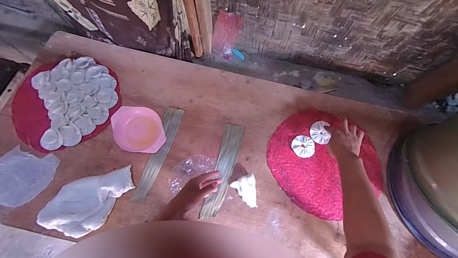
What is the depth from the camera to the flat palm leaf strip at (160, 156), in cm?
64.7
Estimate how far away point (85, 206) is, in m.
0.539
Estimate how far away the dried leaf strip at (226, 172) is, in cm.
63.3
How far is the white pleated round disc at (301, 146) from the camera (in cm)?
66.2
